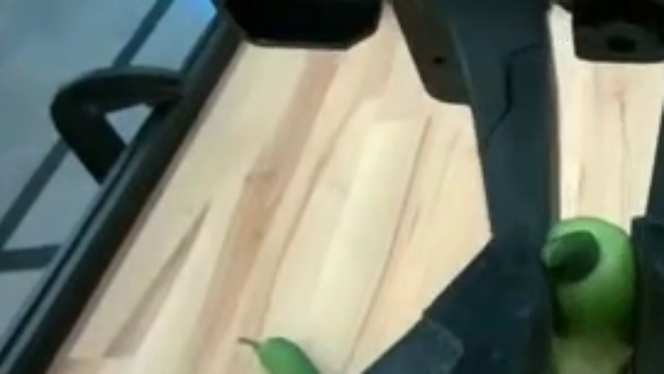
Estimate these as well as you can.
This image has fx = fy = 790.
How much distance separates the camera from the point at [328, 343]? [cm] 38.5 centimetres or so.
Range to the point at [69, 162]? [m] I'd estimate 2.295 metres.
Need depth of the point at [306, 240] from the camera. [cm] About 43.9 centimetres.
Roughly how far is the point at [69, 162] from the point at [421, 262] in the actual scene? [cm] 203.2 centimetres
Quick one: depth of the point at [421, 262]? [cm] It's about 39.5 centimetres away.
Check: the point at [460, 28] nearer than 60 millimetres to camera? nope
